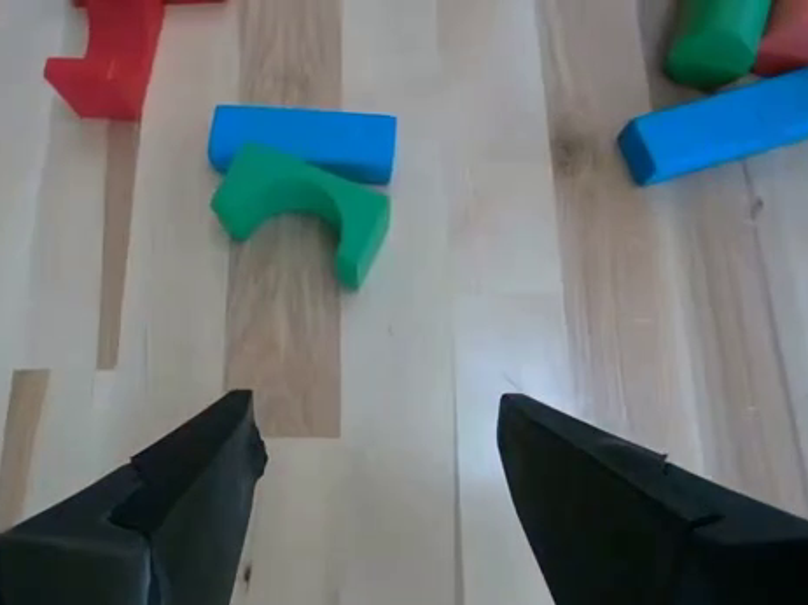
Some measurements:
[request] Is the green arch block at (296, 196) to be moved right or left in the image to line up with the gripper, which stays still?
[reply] right
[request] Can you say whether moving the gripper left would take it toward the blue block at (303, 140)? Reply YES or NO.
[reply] YES
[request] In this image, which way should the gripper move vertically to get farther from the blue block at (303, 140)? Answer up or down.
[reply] down
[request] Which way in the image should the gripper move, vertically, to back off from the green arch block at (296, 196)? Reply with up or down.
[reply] down
